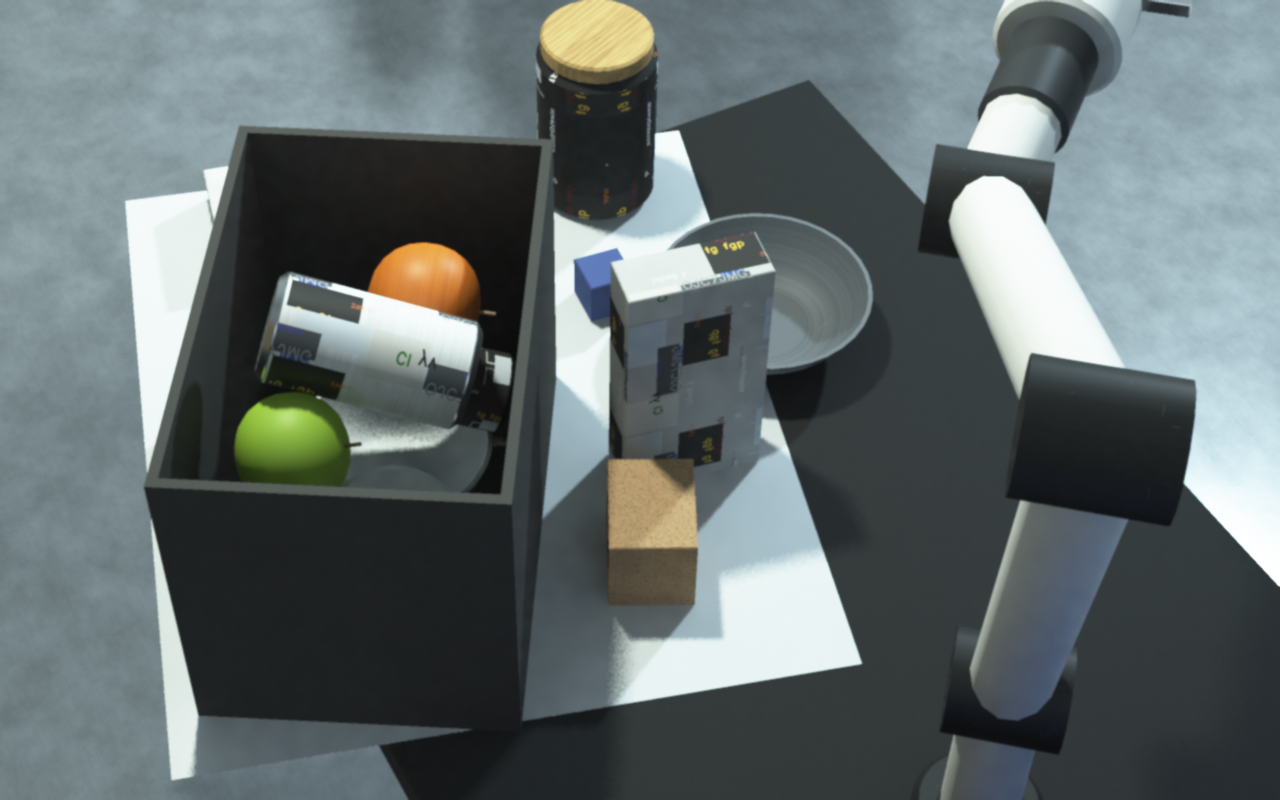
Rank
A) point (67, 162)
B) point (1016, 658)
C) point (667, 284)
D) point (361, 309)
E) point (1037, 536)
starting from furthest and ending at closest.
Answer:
point (67, 162)
point (667, 284)
point (361, 309)
point (1016, 658)
point (1037, 536)

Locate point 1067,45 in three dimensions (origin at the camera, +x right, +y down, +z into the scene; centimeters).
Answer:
(24.3, -20.1, 122.0)

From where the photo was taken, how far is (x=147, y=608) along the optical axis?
2.246m

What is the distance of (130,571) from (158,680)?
0.485 feet

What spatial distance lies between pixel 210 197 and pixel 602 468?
0.379 metres

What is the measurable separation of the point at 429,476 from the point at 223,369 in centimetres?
15.2

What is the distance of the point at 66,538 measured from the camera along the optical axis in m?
2.306

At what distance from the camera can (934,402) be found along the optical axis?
1.516 meters

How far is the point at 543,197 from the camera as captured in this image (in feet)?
4.353

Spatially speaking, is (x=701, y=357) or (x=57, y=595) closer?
(x=701, y=357)

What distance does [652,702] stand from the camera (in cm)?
134.1

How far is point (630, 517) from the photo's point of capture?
136.3cm

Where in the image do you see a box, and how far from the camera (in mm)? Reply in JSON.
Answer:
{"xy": [690, 353], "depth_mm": 1371}

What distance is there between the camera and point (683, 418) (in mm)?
1416

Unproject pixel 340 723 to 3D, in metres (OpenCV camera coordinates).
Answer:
(-0.185, 0.200, 1.326)

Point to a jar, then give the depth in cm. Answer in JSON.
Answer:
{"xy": [598, 106], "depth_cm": 154.6}

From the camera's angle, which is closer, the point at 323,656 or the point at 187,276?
the point at 323,656

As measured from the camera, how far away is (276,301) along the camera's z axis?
1.226m

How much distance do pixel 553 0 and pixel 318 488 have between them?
188.3cm
